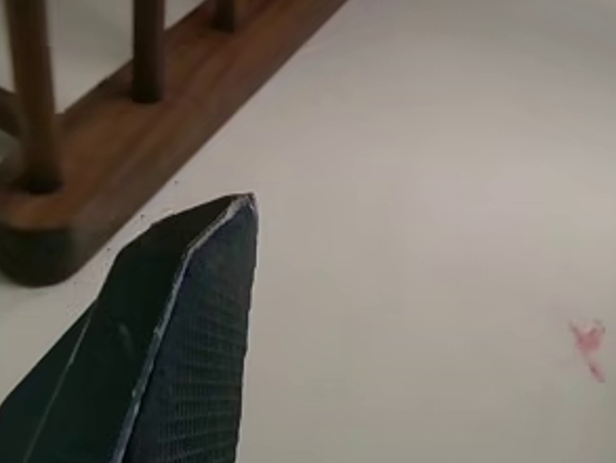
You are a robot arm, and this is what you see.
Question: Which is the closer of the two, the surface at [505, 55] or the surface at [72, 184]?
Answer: The surface at [72, 184].

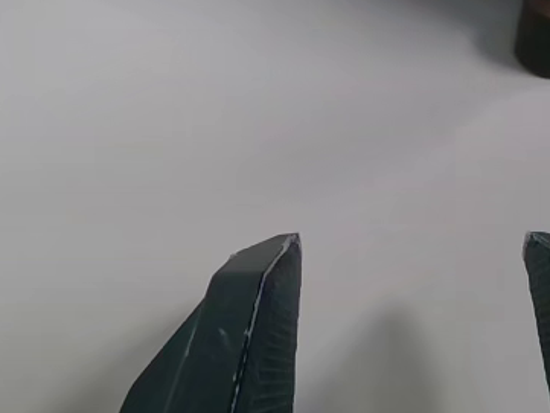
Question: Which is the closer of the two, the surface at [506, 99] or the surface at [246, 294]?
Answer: The surface at [246, 294].

